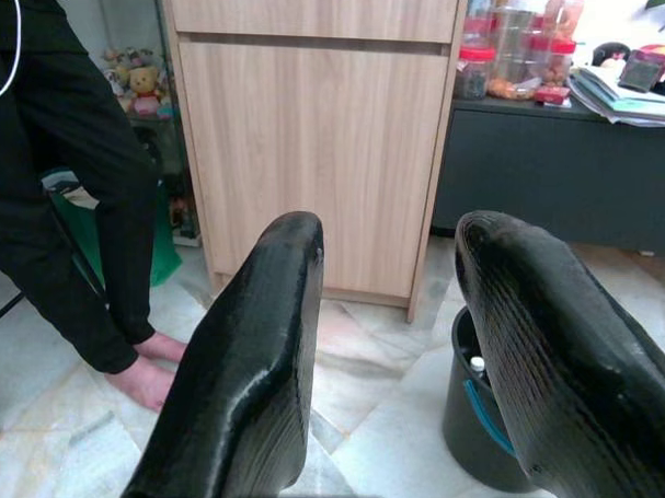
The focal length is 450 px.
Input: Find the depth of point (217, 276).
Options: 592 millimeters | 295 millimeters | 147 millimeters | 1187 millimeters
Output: 1187 millimeters
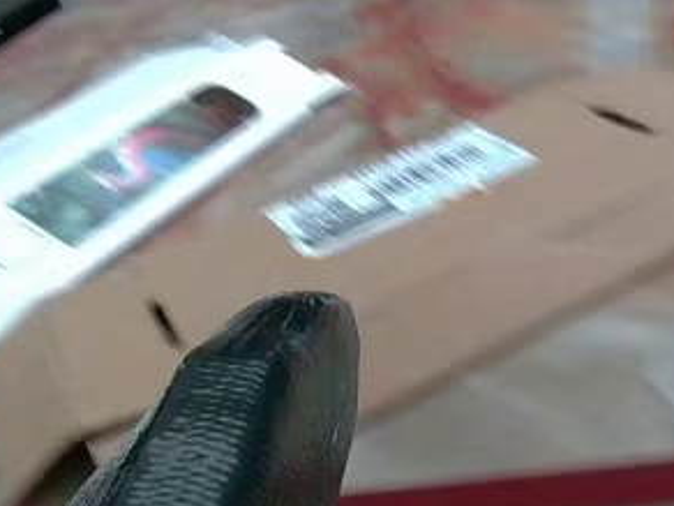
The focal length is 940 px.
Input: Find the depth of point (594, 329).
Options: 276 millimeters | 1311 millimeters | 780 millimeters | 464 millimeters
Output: 276 millimeters
